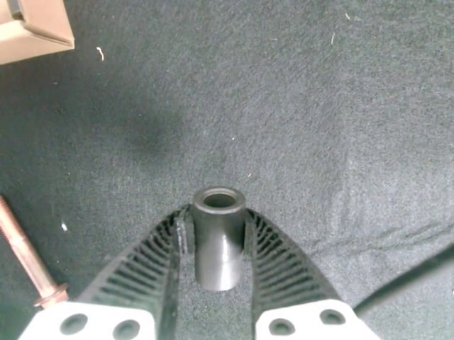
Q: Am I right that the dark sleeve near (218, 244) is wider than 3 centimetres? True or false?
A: false
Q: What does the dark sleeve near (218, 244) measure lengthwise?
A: 4.1 centimetres
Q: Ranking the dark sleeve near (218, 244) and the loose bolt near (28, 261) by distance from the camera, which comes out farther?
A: the loose bolt
